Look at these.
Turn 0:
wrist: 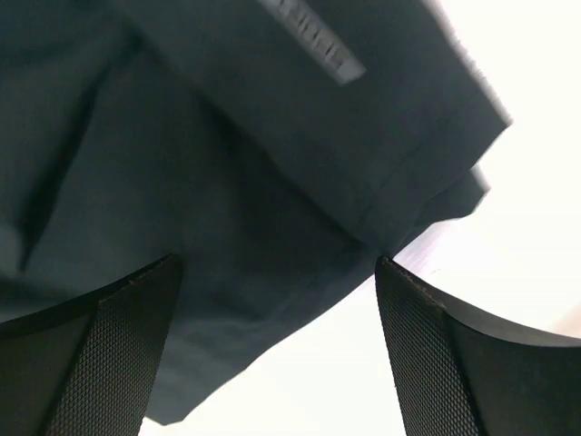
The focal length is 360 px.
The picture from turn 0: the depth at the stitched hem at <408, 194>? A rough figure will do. Around 0.14 m.
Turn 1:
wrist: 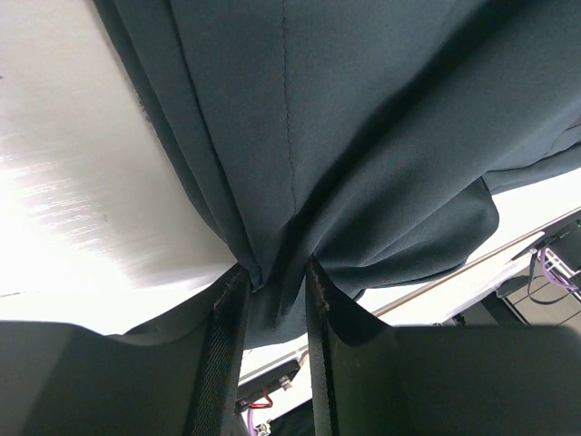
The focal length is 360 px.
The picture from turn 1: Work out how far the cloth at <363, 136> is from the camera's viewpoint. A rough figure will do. It's 0.11 m away.
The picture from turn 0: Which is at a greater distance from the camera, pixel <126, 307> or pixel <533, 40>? It's pixel <533, 40>.
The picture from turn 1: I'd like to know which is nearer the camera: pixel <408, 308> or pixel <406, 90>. It looks like pixel <406, 90> is nearer.
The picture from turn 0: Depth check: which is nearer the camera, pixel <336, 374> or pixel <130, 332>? It's pixel <130, 332>.
